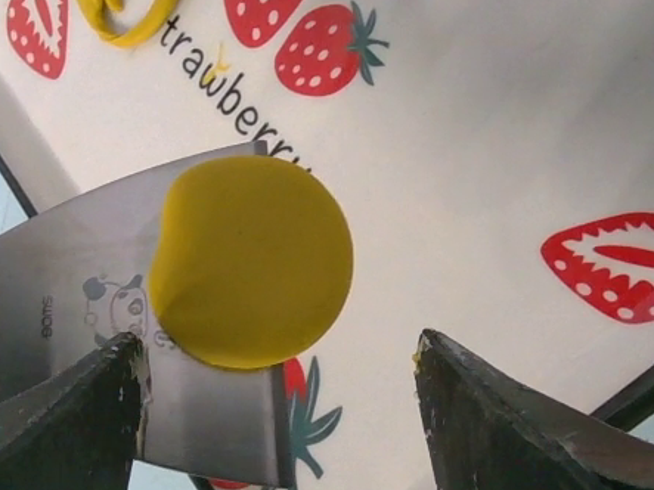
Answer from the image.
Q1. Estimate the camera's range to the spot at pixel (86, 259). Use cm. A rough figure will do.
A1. Around 14 centimeters.

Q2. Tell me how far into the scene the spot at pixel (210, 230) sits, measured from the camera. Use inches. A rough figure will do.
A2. About 5 inches.

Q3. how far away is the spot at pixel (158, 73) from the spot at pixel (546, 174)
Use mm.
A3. The distance is about 163 millimeters.

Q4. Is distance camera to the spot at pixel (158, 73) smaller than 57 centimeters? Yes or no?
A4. yes

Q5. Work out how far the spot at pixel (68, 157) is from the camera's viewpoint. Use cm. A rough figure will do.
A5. I'd estimate 29 centimeters.

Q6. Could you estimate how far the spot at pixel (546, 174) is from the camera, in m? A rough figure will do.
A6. It's 0.19 meters away.

